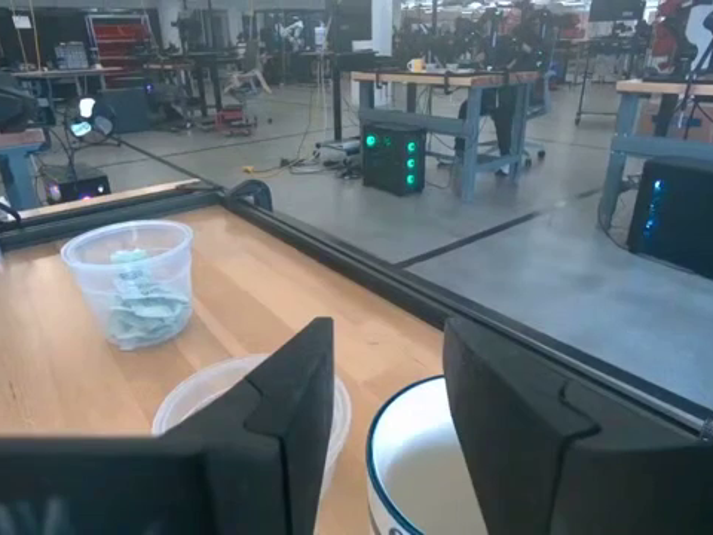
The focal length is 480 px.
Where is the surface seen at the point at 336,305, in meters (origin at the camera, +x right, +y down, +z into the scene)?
(-0.020, 0.037, 0.467)

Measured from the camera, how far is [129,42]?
4324 mm

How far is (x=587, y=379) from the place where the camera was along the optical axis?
13.26 inches

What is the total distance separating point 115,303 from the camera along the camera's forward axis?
0.380 meters

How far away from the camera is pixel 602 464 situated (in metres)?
0.054

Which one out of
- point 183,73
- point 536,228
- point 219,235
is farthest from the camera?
point 183,73

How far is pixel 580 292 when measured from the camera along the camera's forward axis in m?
2.305

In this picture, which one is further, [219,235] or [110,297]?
[219,235]

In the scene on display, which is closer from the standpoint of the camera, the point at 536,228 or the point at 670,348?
the point at 670,348

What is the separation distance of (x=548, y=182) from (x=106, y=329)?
404.1 centimetres

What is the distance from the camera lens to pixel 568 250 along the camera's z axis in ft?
9.054

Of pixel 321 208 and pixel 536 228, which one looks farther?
pixel 321 208

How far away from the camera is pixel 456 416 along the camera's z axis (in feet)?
0.317

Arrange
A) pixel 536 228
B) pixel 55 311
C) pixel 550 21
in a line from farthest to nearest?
1. pixel 550 21
2. pixel 536 228
3. pixel 55 311

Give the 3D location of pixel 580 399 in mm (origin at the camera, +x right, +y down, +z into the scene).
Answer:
(31, 18, 68)

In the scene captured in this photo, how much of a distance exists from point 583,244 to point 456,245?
2.363 ft

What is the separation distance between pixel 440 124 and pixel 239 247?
10.966 ft

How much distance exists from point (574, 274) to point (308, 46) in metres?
3.494

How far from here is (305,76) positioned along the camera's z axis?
475.4 cm

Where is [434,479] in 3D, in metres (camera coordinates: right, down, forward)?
(0.035, 0.094, 0.215)

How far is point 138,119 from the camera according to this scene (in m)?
4.621

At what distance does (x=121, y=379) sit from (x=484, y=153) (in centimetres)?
410.7

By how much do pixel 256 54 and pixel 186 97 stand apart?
32.50 inches
